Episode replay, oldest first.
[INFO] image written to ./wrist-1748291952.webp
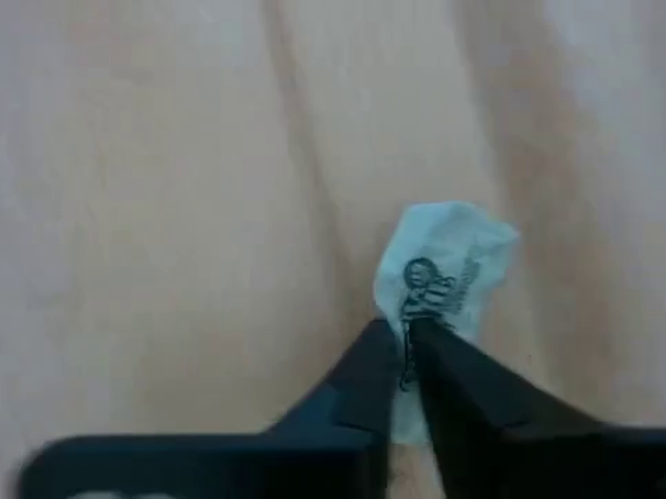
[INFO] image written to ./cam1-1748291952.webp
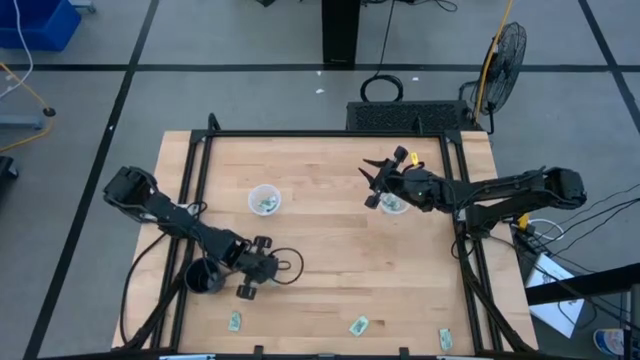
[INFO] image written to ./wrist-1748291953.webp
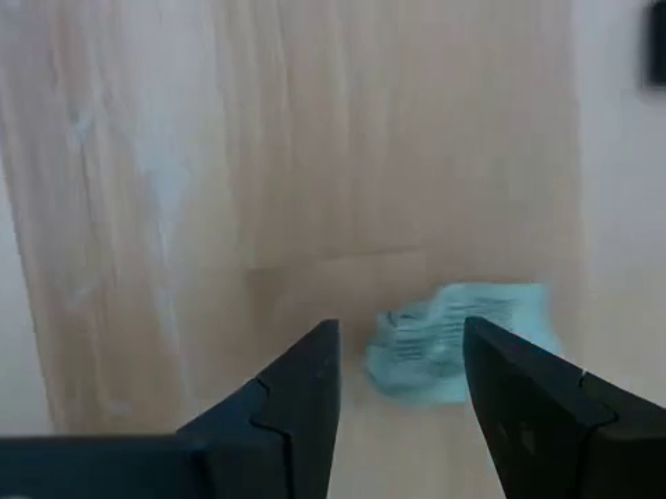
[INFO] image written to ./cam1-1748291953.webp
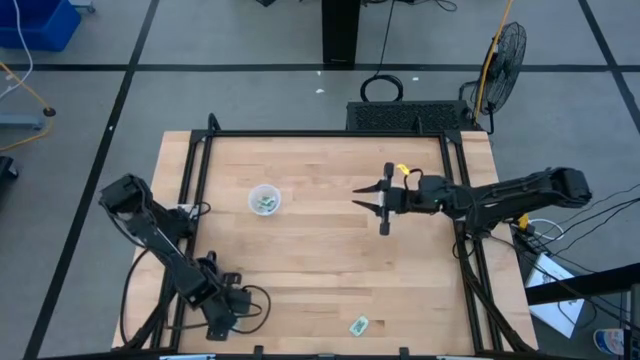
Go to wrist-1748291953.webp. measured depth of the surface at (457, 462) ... 0.132 meters
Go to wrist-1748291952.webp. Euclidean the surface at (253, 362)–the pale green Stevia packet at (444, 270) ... 0.051 meters
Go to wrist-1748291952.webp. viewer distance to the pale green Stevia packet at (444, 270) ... 0.101 meters
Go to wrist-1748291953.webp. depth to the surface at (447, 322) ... 0.123 meters
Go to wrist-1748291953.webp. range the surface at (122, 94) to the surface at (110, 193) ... 0.023 meters
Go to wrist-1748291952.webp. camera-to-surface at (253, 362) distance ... 0.110 meters
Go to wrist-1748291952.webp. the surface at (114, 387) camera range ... 0.113 meters
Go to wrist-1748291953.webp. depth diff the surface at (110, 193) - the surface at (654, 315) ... -0.034 meters
